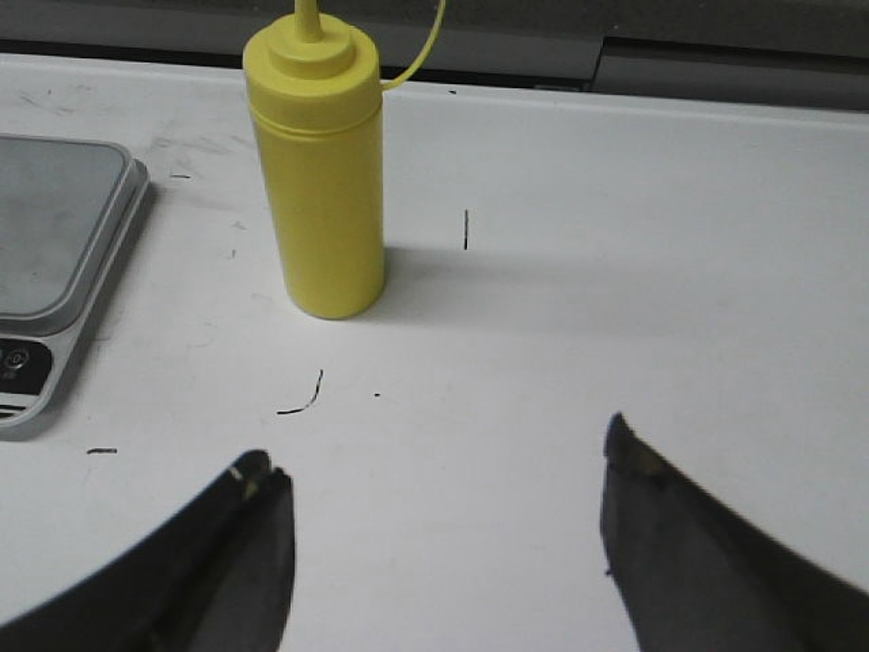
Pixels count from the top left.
Would the scale at (74, 196) have to move leftward in the picture to reach its centre? -> No.
After a left-right mirror of this image, would the part of the scale at (74, 196) sit in the left or right half? -> Right.
